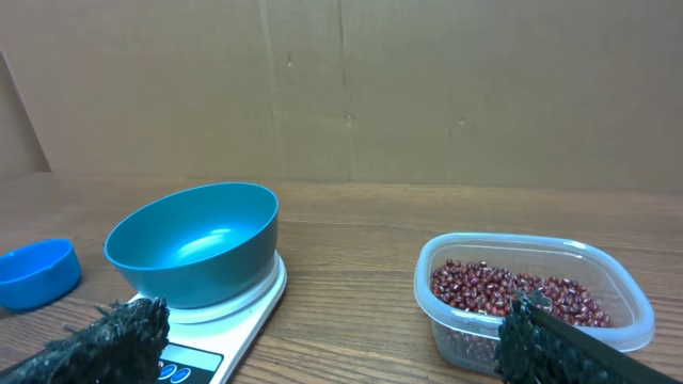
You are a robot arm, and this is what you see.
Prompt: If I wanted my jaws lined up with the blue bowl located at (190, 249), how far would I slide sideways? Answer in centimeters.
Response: 17.7 cm left

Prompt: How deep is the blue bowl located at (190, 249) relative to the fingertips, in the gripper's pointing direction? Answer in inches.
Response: Around 10.7 in

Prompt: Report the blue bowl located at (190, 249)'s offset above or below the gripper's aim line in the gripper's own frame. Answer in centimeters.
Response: 16.2 cm down

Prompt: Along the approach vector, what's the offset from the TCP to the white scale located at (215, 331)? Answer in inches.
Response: Around 6.4 in

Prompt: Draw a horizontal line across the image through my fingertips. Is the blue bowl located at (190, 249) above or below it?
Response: Above

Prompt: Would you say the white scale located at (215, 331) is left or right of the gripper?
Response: Left

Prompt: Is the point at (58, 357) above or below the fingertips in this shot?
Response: Below

